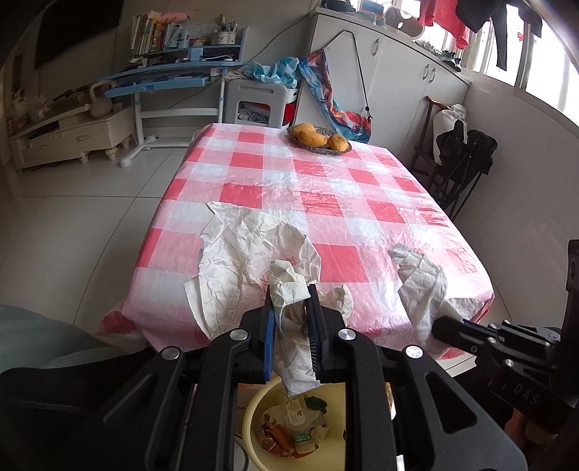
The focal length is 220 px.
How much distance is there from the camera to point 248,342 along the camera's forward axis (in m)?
0.07

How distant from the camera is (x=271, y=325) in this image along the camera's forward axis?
0.09 m

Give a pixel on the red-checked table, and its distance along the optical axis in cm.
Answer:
(326, 181), 36.8 cm

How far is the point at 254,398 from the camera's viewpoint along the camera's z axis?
25.4cm

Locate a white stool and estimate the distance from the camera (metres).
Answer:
(261,101), 1.066 metres

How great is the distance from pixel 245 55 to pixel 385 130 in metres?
1.05

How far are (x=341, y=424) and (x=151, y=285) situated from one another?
46.6 cm

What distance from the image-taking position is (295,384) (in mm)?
92

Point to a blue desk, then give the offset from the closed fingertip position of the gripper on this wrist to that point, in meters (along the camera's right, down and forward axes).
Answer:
[170, 80], offset (-0.528, -0.732, 0.585)

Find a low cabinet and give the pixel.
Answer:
[69, 138]

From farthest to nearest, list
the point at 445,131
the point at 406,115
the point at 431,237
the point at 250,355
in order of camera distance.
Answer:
1. the point at 406,115
2. the point at 445,131
3. the point at 431,237
4. the point at 250,355

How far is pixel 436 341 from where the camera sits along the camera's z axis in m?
0.12

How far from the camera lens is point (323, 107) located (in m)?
1.12

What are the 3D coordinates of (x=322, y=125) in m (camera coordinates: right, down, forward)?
(0.213, -0.674, 1.240)

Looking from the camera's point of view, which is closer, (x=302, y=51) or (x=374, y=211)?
(x=374, y=211)

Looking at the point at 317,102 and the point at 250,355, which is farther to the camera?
the point at 317,102

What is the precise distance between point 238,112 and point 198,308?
4.290 ft

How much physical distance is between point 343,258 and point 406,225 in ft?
0.49

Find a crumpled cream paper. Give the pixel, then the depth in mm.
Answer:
(246, 254), 126 mm

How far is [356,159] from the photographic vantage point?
1.535 feet

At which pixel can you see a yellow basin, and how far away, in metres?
[250,417], 0.230 metres

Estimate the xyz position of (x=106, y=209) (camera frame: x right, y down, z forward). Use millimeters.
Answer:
(-855, -124, 789)

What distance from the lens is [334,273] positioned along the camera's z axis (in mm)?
227
